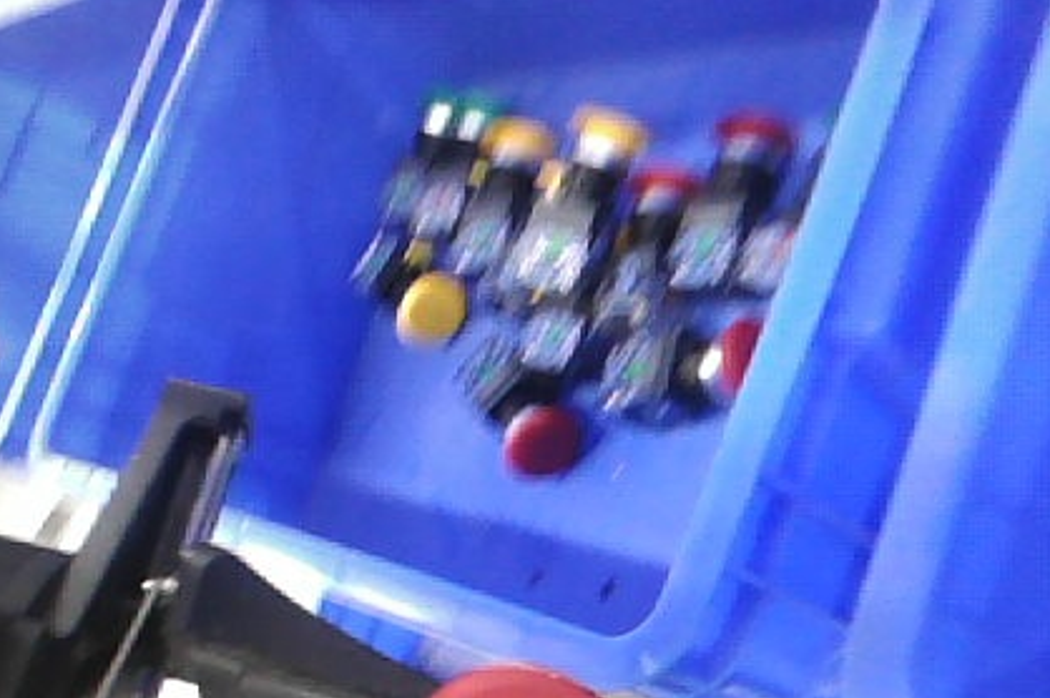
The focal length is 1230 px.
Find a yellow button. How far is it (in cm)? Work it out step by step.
Location: (430, 315)
Edges: (432, 272), (432, 345)
Size in pixels = 345 - 272 = 73 px
Real size ≈ 3.9 cm
Distance = focal length * real size / size in pixels = 1230 * 3.9 / 73 = 65.7 cm
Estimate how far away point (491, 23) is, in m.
0.649
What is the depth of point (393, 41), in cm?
68.9
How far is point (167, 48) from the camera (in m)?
0.675
